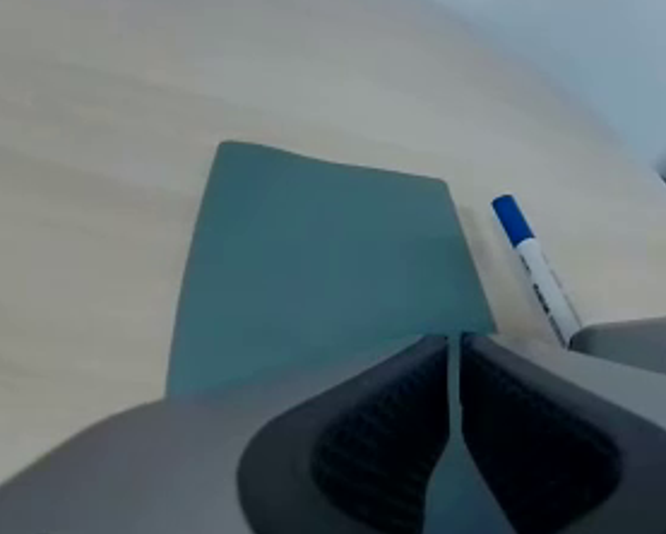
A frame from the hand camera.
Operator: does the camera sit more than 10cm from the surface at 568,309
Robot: Yes
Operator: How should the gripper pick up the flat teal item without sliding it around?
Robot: Pinch it gently at an edge or a raised fold and lift slowly.
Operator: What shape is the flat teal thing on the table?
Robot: Roughly four-sided
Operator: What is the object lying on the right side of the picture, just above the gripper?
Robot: It is a white marker pen with a blue cap.
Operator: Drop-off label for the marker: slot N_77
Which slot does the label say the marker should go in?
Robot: Slot N_77
